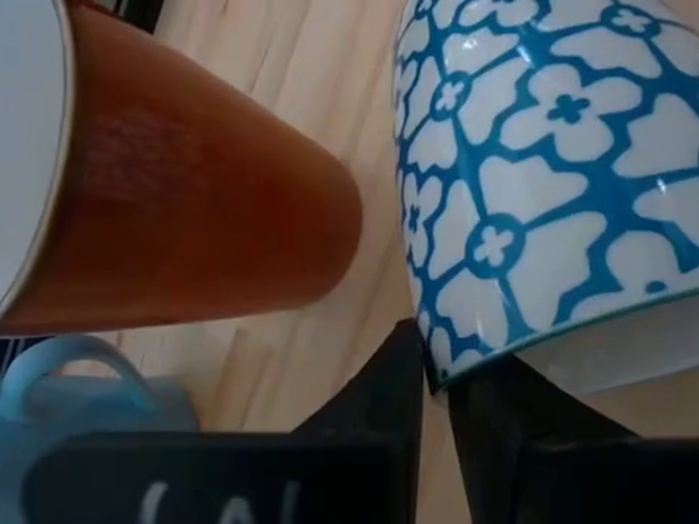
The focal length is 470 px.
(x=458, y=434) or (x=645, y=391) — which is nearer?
(x=458, y=434)

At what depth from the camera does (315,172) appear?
7.19 inches

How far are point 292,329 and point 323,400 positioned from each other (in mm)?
35

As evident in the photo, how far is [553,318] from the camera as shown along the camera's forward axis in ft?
0.23

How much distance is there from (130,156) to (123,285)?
0.112 ft

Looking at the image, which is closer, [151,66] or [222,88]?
[151,66]

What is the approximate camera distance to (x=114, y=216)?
0.12 meters

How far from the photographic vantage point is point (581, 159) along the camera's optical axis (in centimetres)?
7.4

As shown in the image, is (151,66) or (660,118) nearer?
(660,118)

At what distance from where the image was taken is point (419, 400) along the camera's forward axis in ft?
0.24

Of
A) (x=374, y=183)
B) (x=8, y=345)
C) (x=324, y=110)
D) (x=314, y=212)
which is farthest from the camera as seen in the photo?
(x=8, y=345)

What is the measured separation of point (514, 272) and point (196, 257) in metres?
0.10

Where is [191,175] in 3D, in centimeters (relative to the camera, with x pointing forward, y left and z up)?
(13.0, 4.1, 2.3)

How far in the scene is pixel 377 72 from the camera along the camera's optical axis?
205 mm

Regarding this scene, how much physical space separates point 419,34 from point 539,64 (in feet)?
0.12

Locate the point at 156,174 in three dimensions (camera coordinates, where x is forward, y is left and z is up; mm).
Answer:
(121, 47, 21)

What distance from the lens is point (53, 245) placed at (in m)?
0.11

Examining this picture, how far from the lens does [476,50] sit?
0.09m

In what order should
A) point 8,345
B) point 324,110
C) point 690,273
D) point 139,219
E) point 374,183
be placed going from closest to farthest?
point 690,273
point 139,219
point 374,183
point 324,110
point 8,345

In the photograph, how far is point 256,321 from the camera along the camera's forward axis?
23.1cm

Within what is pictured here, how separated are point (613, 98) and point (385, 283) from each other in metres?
0.12

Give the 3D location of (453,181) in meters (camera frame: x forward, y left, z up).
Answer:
(0.089, -0.020, 0.015)
